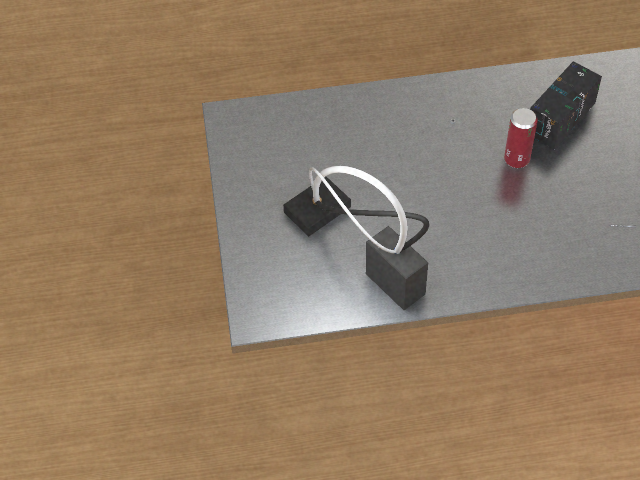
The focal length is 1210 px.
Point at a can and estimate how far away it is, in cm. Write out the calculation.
Pixel: (520, 137)
Endpoints: (508, 136), (533, 140)
Size in pixels = √((533 - 508)² + (140 - 136)²) = 25 px
Real size ≈ 4.9 cm
Depth = focal length · real size / size in pixels = 1210 · 4.9 / 25 = 237.2 cm
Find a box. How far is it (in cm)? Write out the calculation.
Pixel: (565, 104)
Endpoints: (534, 138), (592, 71)
Size in pixels = √((592 - 534)² + (138 - 71)²) = 89 px
Real size ≈ 18.3 cm
Depth = focal length · real size / size in pixels = 1210 · 18.3 / 89 = 248.8 cm
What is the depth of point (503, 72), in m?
2.62
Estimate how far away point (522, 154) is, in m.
2.43
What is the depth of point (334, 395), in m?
2.93
